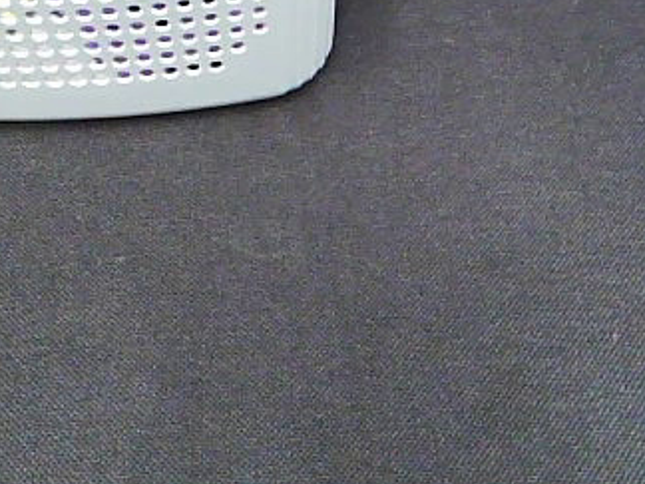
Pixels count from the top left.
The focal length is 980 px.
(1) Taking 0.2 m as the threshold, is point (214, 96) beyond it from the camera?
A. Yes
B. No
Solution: A.
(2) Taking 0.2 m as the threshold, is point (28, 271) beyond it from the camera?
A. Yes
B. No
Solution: A.
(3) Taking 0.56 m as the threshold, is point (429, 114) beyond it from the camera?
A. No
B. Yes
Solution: A.
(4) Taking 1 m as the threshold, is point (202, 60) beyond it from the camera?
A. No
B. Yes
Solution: A.
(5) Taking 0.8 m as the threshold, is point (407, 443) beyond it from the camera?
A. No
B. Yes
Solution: A.
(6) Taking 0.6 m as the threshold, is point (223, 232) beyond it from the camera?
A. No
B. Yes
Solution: A.
